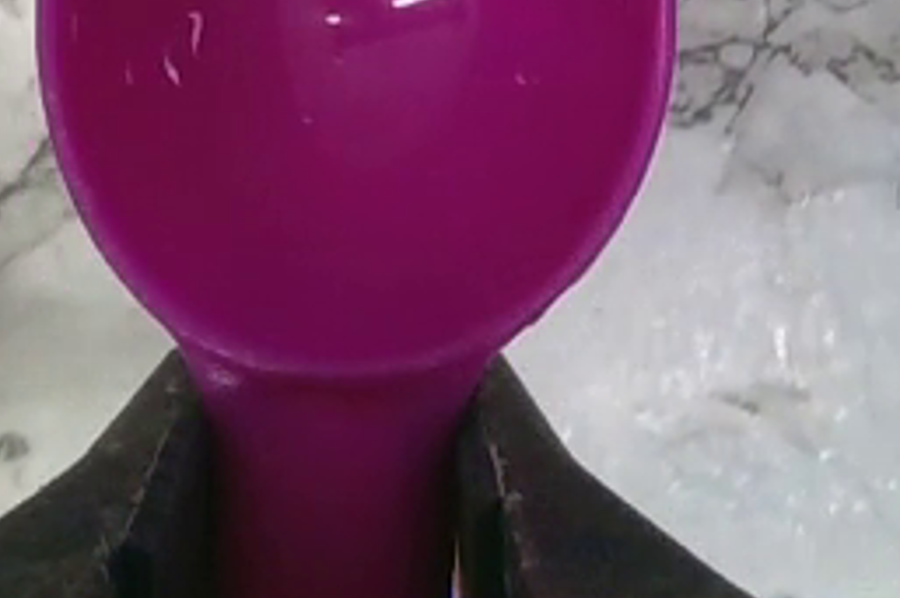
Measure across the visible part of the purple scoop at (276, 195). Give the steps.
Actual size ~ 5.2 cm
Edge pixels: (71, 195), (632, 195)
Apparent size = 632 - 71 = 561 px
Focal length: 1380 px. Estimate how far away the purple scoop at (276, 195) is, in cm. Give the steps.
Distance from the camera = focal length * actual size / apparent size = 1380 * 5.2 / 561 = 12.8 cm
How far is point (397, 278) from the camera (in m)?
0.12
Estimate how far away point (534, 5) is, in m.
0.13
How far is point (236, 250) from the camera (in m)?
0.12
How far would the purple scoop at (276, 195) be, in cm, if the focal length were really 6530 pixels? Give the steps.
Distance from the camera = focal length * actual size / apparent size = 6530 * 5.2 / 561 = 60.5 cm
